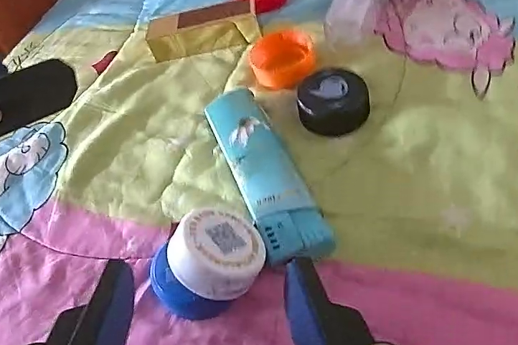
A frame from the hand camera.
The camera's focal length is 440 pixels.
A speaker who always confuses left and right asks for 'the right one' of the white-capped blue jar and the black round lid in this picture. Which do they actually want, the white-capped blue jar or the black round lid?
The white-capped blue jar.
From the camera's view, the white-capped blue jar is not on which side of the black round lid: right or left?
Right.
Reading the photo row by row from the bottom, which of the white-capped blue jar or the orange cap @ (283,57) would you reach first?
The white-capped blue jar.
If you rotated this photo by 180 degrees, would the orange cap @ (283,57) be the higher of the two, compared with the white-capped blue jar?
No.
